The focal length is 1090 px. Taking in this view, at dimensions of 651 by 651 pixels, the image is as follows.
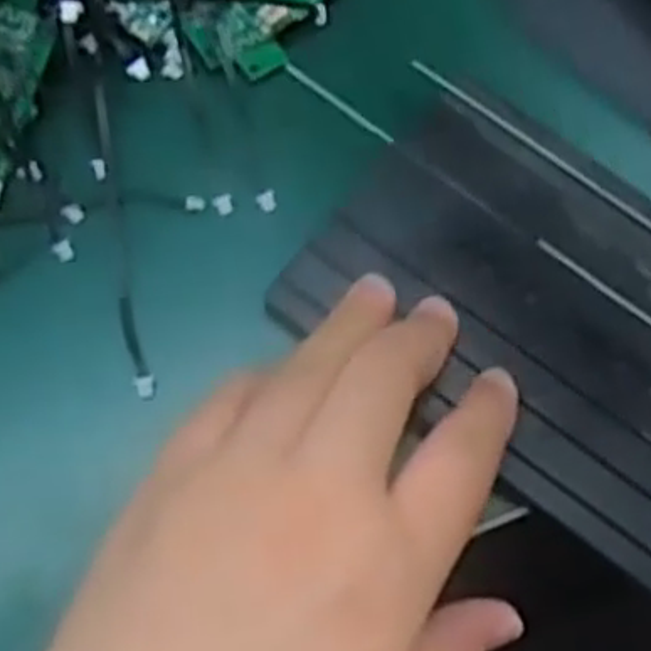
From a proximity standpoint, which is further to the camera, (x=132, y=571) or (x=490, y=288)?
(x=490, y=288)

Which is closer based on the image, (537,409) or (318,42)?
(537,409)

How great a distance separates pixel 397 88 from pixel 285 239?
61 millimetres

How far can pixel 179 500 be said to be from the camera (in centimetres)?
26.0

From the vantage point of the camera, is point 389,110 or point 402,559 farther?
point 389,110

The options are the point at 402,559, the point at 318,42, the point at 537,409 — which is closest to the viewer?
the point at 402,559

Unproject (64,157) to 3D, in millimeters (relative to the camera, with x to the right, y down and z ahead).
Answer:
(-79, -51, 336)

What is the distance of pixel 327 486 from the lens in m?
0.25

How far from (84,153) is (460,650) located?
0.18 m

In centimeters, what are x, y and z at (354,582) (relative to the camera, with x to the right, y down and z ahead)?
(0.6, 5.5, 23.9)

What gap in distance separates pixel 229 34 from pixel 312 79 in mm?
30

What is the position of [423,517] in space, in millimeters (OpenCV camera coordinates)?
(23, 44, 255)

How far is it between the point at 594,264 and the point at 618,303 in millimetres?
14

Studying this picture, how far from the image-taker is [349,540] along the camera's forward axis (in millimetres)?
242

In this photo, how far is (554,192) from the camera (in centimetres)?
33.2

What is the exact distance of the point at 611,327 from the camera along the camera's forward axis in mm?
323

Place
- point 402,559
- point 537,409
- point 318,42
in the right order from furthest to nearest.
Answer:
1. point 318,42
2. point 537,409
3. point 402,559

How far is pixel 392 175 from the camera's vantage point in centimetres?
33.6

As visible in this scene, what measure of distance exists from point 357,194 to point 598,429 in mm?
101

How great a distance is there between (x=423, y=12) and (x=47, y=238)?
0.458 feet

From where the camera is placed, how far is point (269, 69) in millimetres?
347

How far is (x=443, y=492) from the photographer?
10.29 inches

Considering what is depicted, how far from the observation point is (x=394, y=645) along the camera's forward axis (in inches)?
9.64
